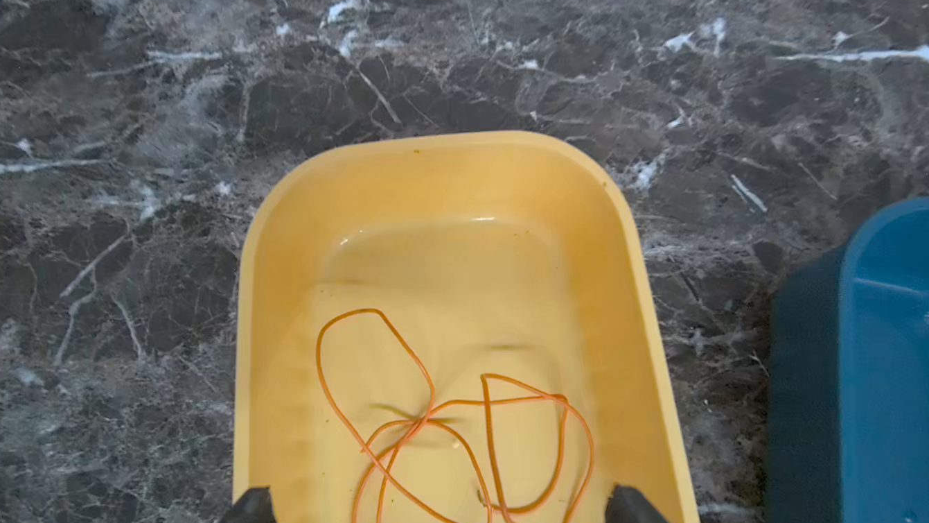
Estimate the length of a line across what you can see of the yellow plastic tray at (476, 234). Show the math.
Real size ≈ 16.2 cm
Opposite edges: (236, 415), (671, 392)
Apparent size = √((671 - 236)² + (415 - 392)²) = 436 px
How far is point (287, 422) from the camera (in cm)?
20.3
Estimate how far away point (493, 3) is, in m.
0.30
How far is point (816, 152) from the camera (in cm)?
27.3
